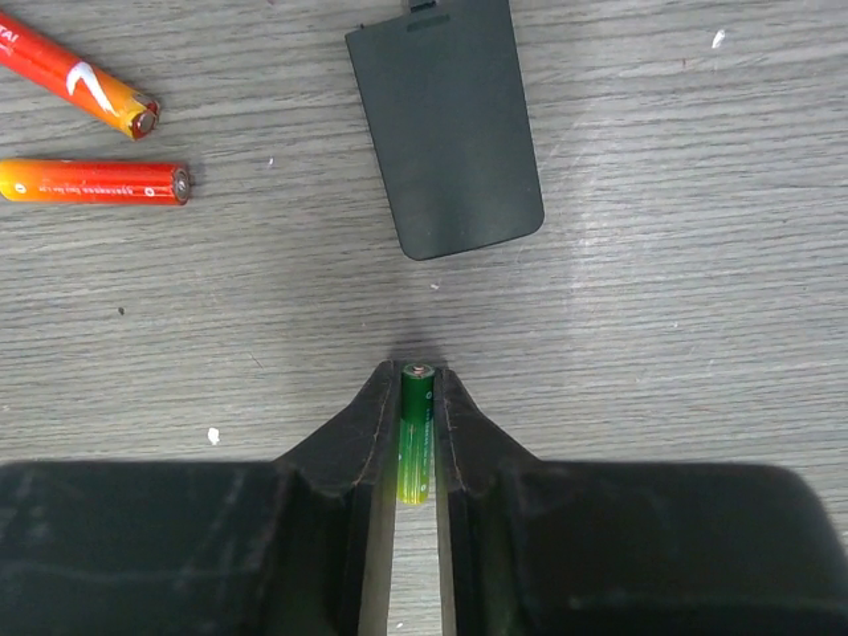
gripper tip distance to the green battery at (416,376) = 10 mm
